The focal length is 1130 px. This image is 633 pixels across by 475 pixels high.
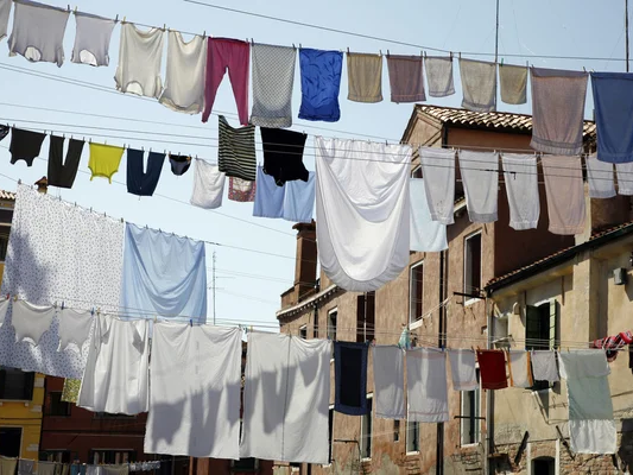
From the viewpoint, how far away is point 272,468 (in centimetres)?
4426

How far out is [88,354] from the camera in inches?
773

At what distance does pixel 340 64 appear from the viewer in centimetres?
1769

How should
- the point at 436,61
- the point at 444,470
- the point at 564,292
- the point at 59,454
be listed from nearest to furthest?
1. the point at 436,61
2. the point at 564,292
3. the point at 444,470
4. the point at 59,454

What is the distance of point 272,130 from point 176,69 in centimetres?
205

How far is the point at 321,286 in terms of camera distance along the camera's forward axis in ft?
120

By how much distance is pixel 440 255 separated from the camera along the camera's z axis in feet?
89.8

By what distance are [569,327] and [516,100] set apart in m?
5.52

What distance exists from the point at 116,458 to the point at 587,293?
29.5 metres

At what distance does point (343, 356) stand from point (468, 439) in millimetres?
5782

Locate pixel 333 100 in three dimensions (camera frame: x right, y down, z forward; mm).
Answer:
(261, -2154, 17749)

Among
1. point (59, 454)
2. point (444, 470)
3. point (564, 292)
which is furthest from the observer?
point (59, 454)

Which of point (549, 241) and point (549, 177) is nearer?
point (549, 177)

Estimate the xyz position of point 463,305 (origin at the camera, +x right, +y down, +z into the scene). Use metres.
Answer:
(3.39, 1.57, 25.97)

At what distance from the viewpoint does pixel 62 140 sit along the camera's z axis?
18696mm

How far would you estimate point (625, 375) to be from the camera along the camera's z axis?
19470 millimetres

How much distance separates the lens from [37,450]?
44.7 m

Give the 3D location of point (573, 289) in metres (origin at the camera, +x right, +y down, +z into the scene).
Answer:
(4.84, 0.97, 21.30)

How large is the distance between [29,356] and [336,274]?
5.85 metres

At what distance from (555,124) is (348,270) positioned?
13.3 feet

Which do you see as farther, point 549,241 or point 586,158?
point 549,241

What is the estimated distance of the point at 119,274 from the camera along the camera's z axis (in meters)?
22.1

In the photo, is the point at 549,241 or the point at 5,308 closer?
the point at 5,308
